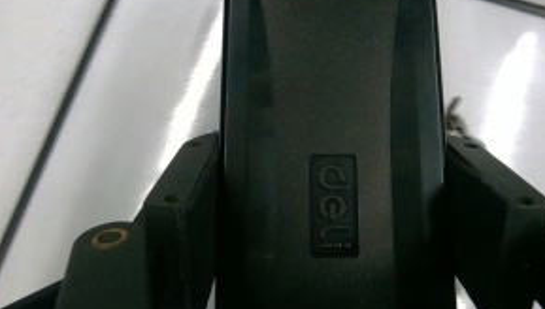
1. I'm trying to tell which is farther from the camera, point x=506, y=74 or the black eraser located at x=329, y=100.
Point x=506, y=74
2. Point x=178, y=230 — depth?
6.6 cm
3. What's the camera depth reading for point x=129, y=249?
6.3 cm
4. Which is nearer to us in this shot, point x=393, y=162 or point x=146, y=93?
Point x=393, y=162
